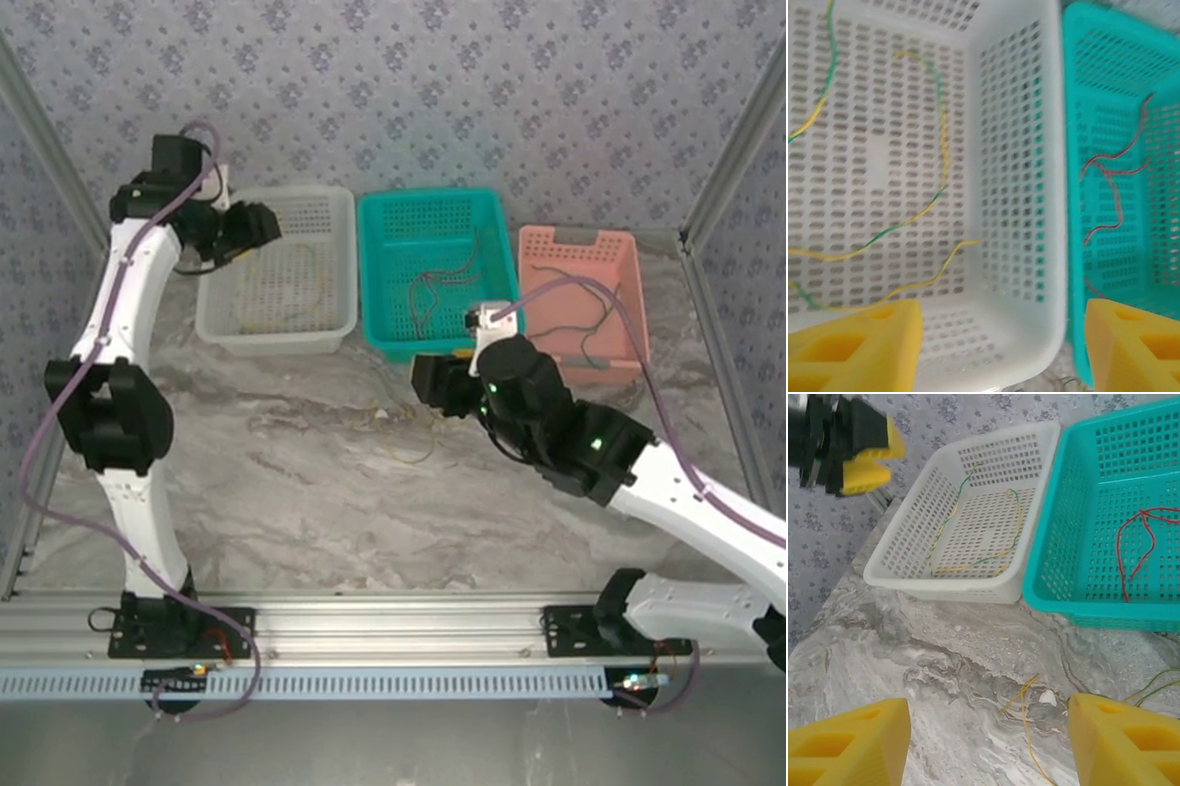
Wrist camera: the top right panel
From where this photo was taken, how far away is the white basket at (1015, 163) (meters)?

approx. 0.294 m

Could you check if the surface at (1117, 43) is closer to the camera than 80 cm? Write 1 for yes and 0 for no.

1

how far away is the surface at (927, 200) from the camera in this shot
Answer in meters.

approx. 0.315 m

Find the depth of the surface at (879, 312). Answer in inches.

approx. 3.2 in

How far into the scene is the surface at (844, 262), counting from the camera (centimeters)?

approx. 27.9 cm

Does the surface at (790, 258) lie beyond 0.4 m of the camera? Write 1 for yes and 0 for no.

0

